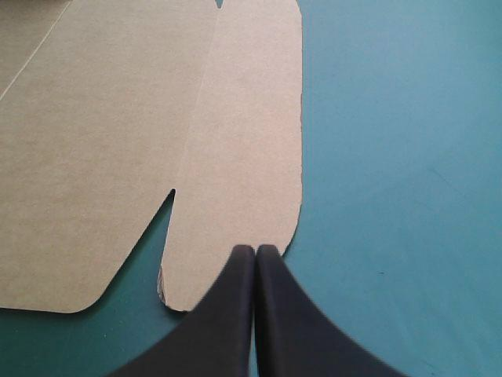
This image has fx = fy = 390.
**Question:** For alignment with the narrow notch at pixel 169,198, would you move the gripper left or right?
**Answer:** Left

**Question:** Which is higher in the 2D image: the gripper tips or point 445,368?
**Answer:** The gripper tips

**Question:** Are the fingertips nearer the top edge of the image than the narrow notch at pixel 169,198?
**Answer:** No

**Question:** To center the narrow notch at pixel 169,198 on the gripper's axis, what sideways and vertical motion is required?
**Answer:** Left 0.064 metres and down 0.052 metres

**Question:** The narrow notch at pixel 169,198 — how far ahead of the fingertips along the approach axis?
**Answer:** Approximately 0.166 metres

